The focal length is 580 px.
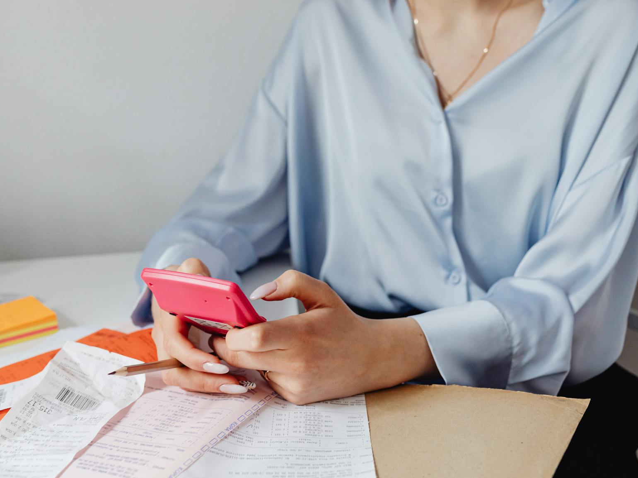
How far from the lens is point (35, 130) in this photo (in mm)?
1129

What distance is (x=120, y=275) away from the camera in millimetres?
1050

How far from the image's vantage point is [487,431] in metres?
0.56

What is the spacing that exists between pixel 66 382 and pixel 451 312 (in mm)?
455

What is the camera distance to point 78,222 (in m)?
1.21

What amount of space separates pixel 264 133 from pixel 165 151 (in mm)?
327

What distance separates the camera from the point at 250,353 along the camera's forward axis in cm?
60

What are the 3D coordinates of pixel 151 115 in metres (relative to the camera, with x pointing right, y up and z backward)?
(-0.34, 0.25, -1.16)

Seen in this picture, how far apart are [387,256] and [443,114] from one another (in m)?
0.23

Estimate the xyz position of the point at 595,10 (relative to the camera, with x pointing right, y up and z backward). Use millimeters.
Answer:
(384, 318, -822)

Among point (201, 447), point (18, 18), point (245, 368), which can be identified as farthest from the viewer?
point (18, 18)

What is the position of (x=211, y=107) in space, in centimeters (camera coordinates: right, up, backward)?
(-22, 27, -118)

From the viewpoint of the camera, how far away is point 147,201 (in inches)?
48.2

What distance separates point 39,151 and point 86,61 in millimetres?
204

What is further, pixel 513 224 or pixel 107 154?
pixel 107 154

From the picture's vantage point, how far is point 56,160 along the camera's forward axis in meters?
1.16

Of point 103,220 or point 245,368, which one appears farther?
point 103,220

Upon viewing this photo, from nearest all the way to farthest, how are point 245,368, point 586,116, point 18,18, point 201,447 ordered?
point 201,447, point 245,368, point 586,116, point 18,18

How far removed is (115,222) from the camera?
4.03ft

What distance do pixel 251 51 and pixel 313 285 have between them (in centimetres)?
69

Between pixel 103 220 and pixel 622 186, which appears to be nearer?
pixel 622 186

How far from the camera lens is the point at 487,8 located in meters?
0.91

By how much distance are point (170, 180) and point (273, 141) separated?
1.15 feet
